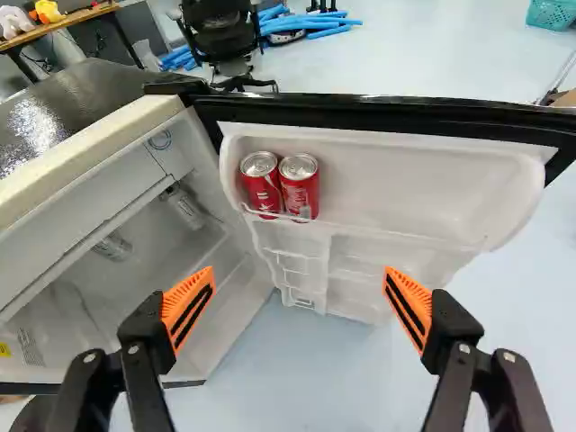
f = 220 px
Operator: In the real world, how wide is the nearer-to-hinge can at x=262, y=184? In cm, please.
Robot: 5.3 centimetres.
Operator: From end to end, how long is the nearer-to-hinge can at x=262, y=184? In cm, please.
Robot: 9.1 centimetres.
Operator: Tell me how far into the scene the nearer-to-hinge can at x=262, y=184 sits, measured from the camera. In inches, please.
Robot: 11.8 inches.
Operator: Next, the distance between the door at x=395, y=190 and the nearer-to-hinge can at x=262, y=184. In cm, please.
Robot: 19.3 centimetres.
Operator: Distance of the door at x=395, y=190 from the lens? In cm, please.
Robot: 31.4 centimetres.
